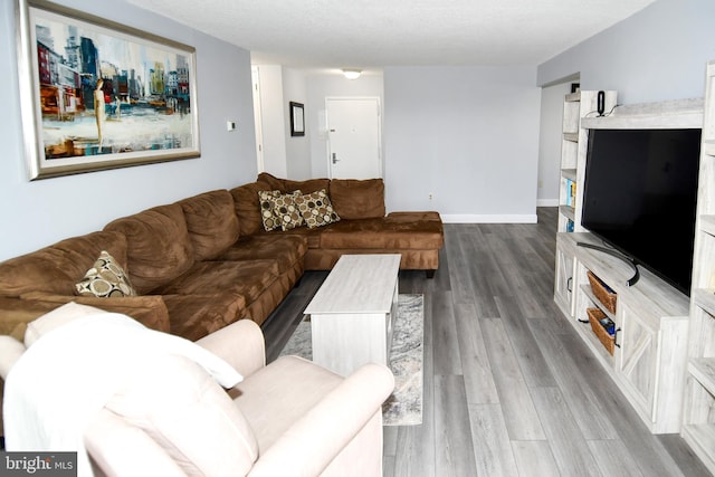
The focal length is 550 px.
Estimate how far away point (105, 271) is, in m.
2.65
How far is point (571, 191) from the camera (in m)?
4.46
